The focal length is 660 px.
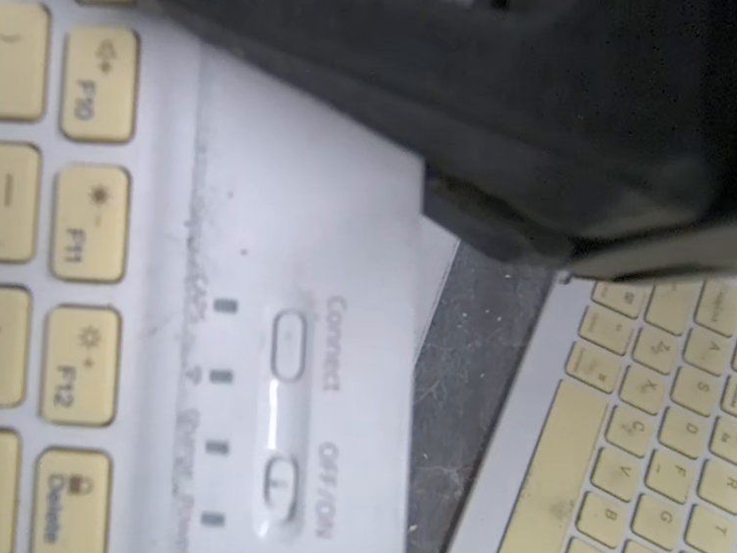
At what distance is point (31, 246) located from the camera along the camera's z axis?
0.249 ft

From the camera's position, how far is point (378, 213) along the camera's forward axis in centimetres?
8.0

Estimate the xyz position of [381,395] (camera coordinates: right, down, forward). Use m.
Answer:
(0.001, 0.013, 0.079)

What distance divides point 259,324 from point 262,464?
0.016 meters

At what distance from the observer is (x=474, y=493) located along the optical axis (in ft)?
0.832

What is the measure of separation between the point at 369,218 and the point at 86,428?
0.042 metres

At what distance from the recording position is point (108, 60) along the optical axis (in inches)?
3.06

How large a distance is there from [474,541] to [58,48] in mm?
217

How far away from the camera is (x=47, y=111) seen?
7.8 centimetres

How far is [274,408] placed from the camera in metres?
0.078

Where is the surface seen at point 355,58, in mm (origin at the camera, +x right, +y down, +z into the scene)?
(-2, -20, 66)

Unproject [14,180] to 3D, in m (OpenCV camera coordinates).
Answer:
(-0.044, -0.011, 0.076)

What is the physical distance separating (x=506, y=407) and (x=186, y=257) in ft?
0.690

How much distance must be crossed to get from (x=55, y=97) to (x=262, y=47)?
29mm

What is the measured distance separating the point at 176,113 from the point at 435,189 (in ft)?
0.112

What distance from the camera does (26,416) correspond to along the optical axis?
0.075 meters

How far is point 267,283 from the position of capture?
78 mm

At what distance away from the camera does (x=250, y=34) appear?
0.226 ft
